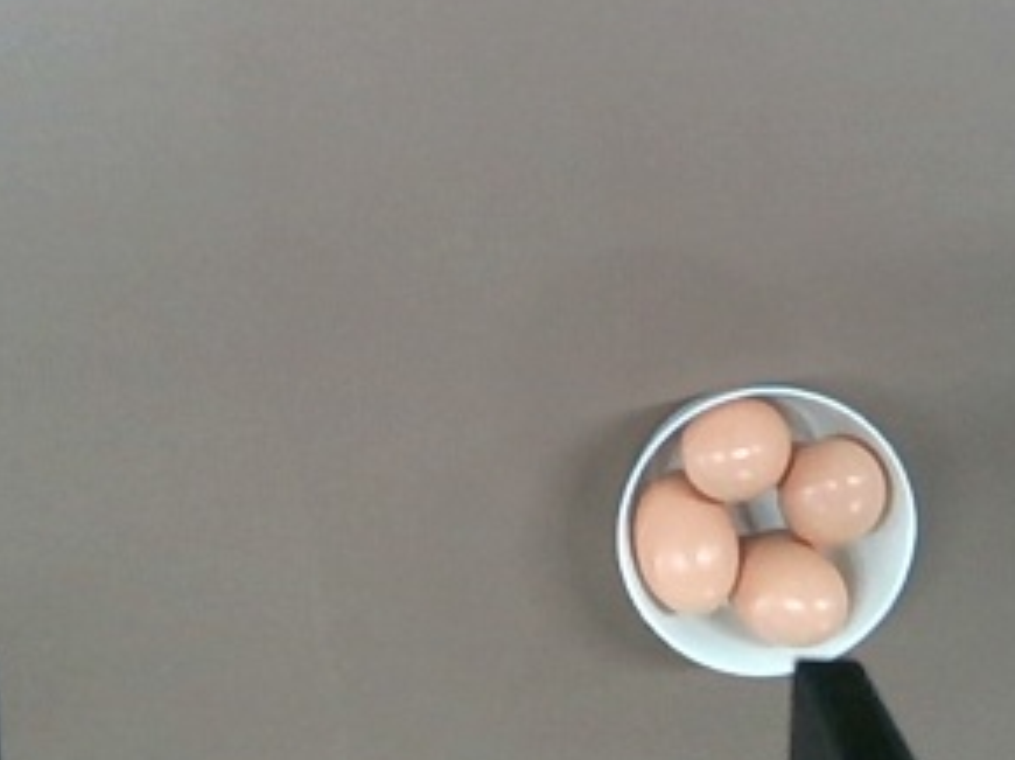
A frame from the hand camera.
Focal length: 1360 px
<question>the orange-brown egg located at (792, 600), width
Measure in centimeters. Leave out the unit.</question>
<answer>4.3</answer>
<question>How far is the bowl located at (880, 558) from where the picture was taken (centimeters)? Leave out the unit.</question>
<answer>54.8</answer>
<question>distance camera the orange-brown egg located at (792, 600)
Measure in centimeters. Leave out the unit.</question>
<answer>52.6</answer>
